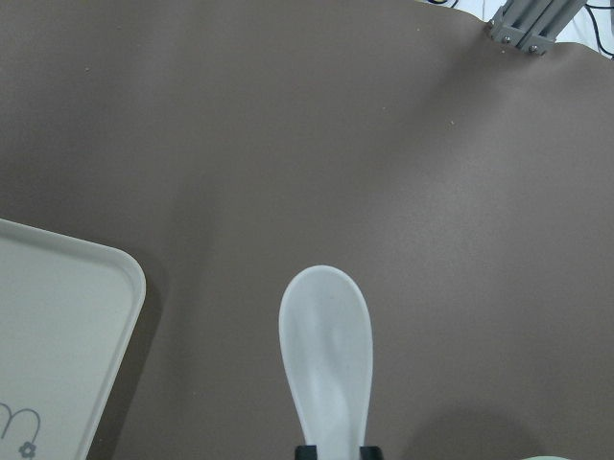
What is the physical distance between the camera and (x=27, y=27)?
41.5 centimetres

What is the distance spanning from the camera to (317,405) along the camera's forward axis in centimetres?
18.5

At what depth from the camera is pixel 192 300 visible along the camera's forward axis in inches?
13.63

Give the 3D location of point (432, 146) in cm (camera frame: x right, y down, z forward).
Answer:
(12.3, -8.5, 44.0)

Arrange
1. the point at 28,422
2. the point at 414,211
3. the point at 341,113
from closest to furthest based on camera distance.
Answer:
the point at 28,422 → the point at 414,211 → the point at 341,113

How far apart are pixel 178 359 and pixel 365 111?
11.25 inches

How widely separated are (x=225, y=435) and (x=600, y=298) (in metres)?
0.349

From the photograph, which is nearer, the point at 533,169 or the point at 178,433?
the point at 178,433

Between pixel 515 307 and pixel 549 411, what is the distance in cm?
8.7

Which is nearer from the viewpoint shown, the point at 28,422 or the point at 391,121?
the point at 28,422

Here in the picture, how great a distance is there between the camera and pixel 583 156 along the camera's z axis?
1.536ft

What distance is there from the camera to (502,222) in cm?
42.0

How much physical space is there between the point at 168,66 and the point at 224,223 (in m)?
0.170

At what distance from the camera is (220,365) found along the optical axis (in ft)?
1.089

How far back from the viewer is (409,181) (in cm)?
42.0

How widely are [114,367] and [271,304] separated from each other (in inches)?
4.77

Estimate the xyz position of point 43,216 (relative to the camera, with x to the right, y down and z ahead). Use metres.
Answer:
(-0.208, -0.013, 0.352)

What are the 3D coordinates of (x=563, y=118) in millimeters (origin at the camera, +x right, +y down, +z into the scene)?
(278, -124, 483)

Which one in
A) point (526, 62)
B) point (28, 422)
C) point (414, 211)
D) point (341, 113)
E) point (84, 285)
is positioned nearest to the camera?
point (28, 422)

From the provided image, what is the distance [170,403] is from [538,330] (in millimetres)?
308

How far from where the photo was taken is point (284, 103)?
43.0 centimetres

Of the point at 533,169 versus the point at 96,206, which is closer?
the point at 96,206

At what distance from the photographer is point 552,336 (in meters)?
0.386
